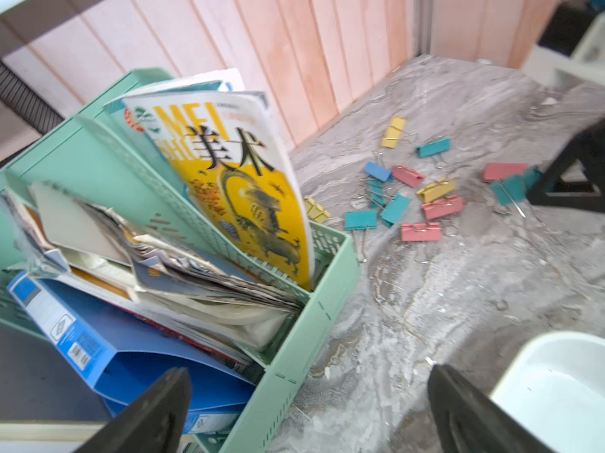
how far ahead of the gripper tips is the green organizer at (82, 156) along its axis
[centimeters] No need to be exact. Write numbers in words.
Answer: Twenty-two centimetres.
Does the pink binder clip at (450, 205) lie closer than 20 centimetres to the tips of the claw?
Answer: No.
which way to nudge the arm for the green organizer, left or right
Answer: Left.
